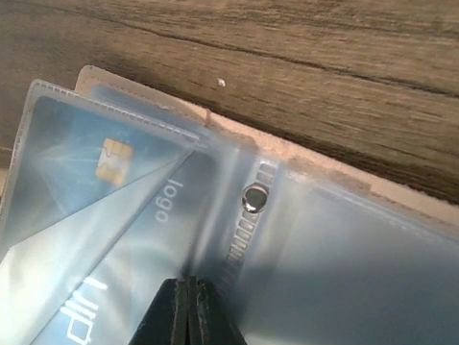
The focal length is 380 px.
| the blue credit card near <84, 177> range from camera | 10.8 centimetres. |
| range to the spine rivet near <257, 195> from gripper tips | 3.3 centimetres. |
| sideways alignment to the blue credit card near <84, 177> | Left 3.0 centimetres. |
